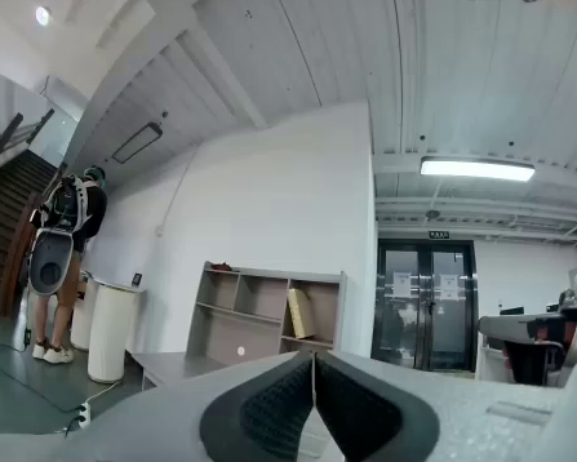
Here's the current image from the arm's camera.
Input: How far from the camera would you say the tan book at (302, 311) is?
Output: Around 3 feet.
Input: How far from the camera would you say the spot at (409, 217) is?
Output: Around 10 feet.
Input: How far from the camera would you say the spot at (404, 320) is?
Output: Around 9 feet.
Input: How far from the camera would you say the spot at (185, 323) is?
Output: Around 4 feet.
